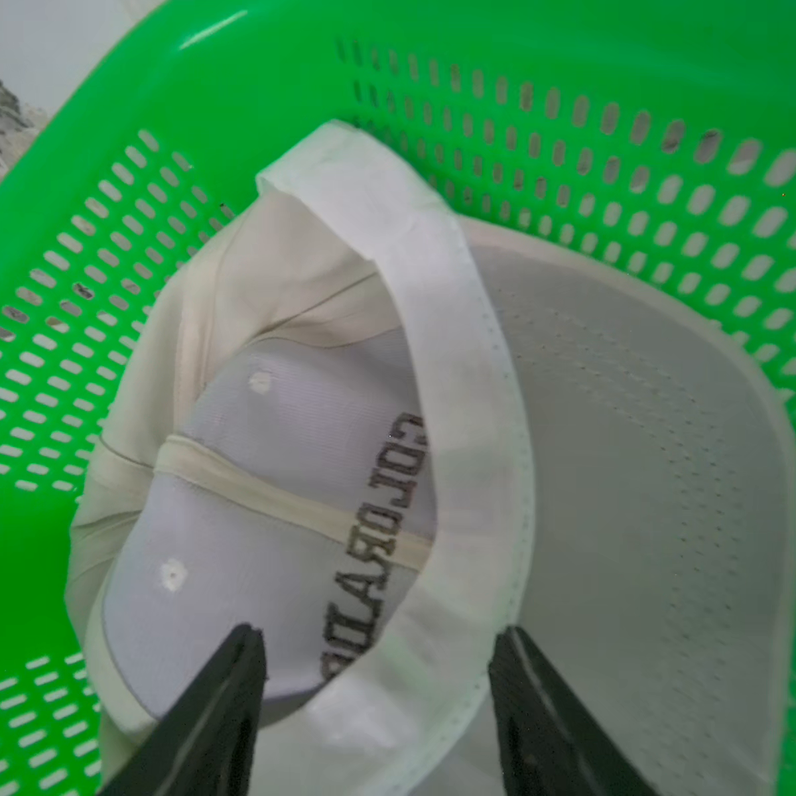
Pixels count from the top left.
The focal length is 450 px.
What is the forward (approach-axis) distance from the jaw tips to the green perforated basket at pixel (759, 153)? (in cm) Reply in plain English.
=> Counting only the direction the gripper points, the green perforated basket at pixel (759, 153) is ahead of the jaw tips by 4.4 cm.
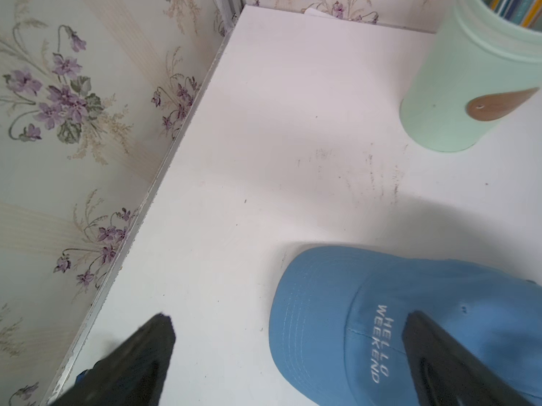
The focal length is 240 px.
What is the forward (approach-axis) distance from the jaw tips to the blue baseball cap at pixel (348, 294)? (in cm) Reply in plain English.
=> Counting only the direction the gripper points, the blue baseball cap at pixel (348, 294) is ahead of the jaw tips by 9.5 cm.
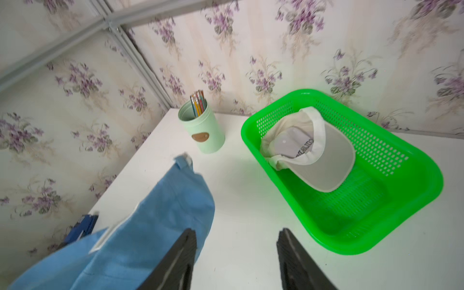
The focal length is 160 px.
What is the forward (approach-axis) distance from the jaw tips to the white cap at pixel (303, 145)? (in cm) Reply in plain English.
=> Counting only the direction the gripper points, the white cap at pixel (303, 145) is ahead of the jaw tips by 35.3 cm.
